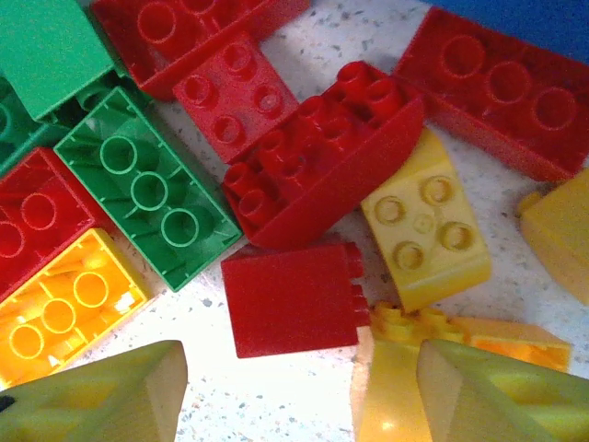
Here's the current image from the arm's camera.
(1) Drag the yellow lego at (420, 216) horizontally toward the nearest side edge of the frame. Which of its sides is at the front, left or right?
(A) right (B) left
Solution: A
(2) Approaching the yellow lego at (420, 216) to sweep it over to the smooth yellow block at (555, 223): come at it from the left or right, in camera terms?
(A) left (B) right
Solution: A
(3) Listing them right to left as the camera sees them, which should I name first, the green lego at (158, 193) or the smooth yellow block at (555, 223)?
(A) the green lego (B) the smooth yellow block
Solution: B
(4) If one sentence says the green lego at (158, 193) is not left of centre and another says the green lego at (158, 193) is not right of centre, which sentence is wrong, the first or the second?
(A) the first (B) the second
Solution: A
